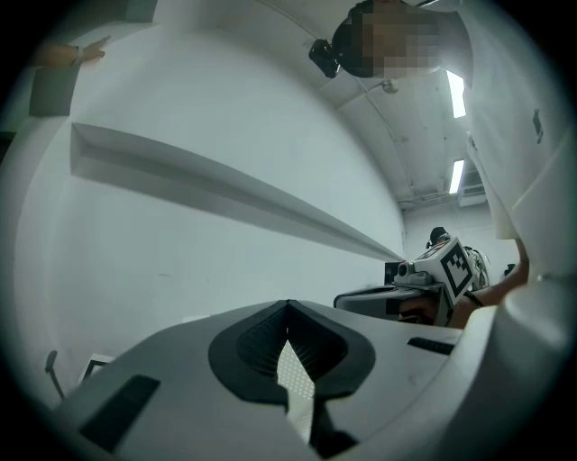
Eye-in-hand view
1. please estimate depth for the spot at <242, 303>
0.578 meters
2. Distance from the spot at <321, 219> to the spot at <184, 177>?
0.805 meters
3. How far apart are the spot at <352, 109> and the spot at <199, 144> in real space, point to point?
1.945 meters
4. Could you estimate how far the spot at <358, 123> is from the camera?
1.504 meters
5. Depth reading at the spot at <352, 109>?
1.329 meters
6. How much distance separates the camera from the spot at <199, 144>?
0.393 meters
